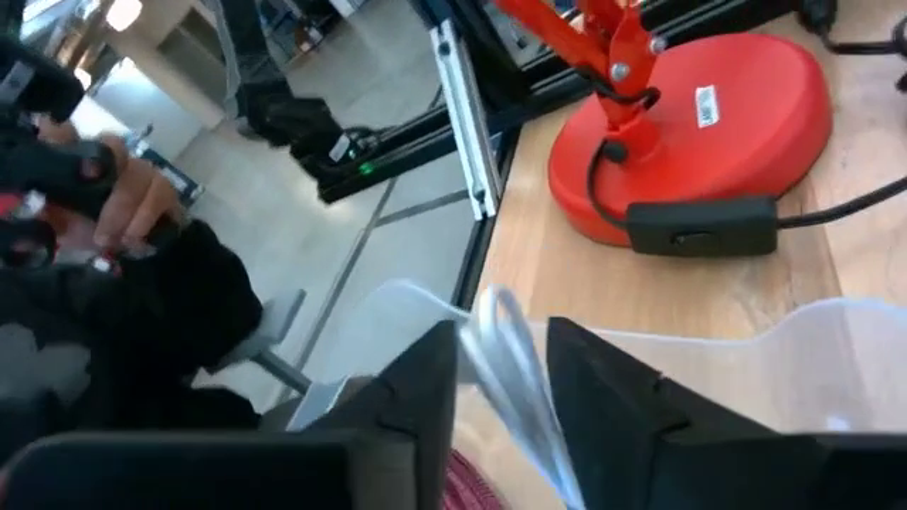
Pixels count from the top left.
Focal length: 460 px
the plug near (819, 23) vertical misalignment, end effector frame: up: 89 millimetres
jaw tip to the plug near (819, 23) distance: 277 millimetres
